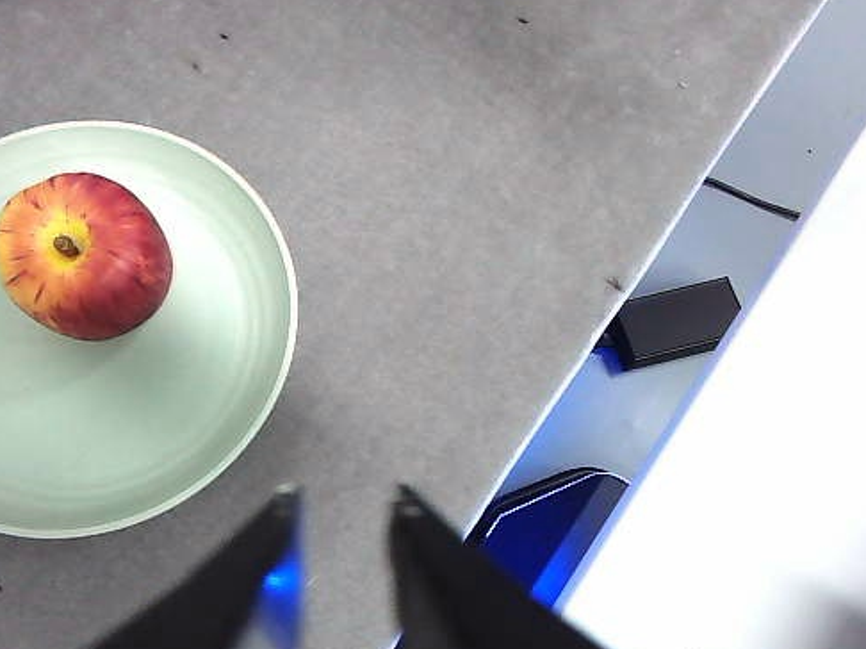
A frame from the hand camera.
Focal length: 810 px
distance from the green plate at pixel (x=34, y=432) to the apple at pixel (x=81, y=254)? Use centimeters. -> 9.9cm
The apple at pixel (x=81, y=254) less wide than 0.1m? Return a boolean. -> true
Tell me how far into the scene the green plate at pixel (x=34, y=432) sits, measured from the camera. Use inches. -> 14.9in
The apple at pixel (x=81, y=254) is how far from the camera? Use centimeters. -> 32.8cm
